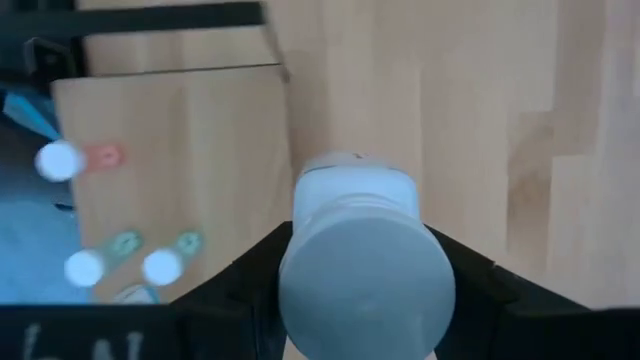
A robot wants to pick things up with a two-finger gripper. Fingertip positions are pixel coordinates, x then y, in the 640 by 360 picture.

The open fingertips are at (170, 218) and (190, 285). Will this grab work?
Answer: Yes

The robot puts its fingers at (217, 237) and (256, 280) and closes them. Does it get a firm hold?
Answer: No

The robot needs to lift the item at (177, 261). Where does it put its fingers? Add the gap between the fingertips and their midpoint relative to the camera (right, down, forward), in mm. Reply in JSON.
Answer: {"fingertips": [[155, 232], [199, 272]], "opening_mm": 49, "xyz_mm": [-117, 61, 266]}

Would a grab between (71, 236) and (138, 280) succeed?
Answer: Yes

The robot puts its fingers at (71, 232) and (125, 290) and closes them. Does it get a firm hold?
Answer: Yes

